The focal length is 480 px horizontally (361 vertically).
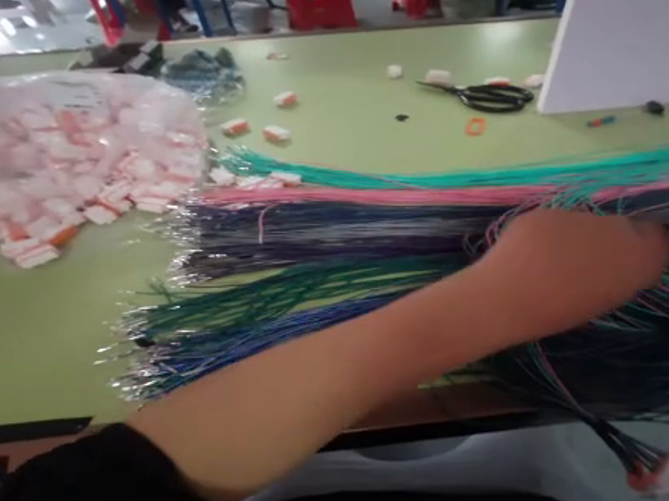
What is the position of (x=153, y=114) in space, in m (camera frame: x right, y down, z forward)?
(-0.206, -0.208, 0.602)

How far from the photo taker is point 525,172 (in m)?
0.495

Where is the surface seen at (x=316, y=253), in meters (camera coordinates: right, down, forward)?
(-0.014, 0.005, 0.436)

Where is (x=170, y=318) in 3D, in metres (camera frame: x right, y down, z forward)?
(-0.127, 0.072, 0.392)

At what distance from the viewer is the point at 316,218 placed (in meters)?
0.467

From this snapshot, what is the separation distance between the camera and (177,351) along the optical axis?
360 millimetres

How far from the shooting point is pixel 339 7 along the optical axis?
2703 millimetres

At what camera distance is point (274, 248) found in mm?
445

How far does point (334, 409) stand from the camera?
208mm

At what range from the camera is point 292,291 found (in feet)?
1.325

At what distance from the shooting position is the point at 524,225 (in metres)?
0.220

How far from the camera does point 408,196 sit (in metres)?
0.478
